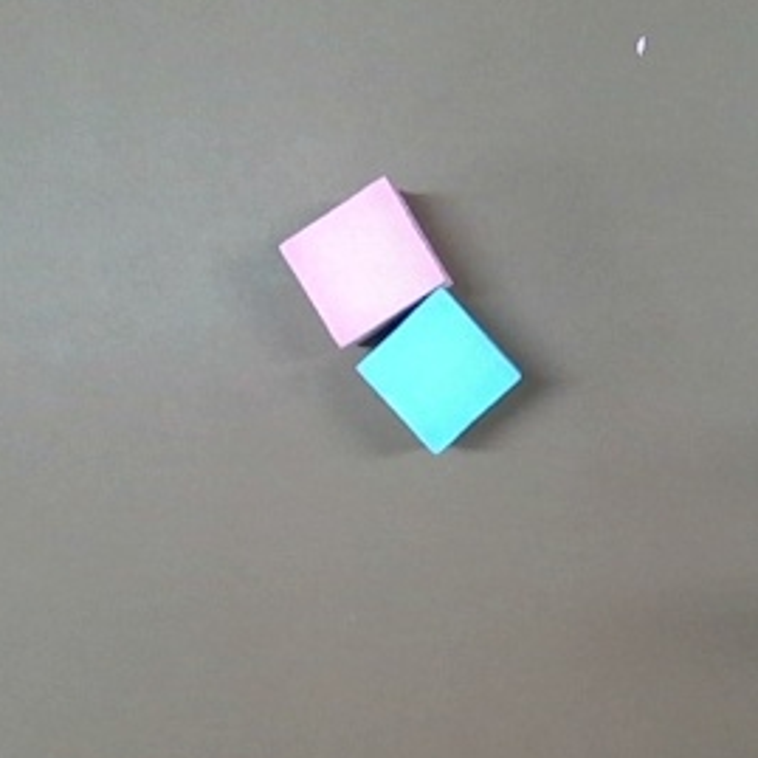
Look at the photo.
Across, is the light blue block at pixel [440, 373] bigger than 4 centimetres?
Yep

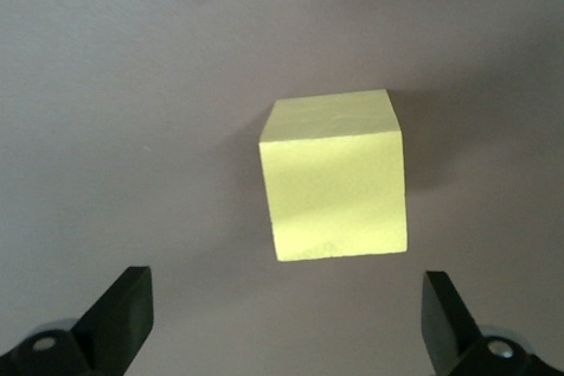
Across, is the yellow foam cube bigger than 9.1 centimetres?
Nope

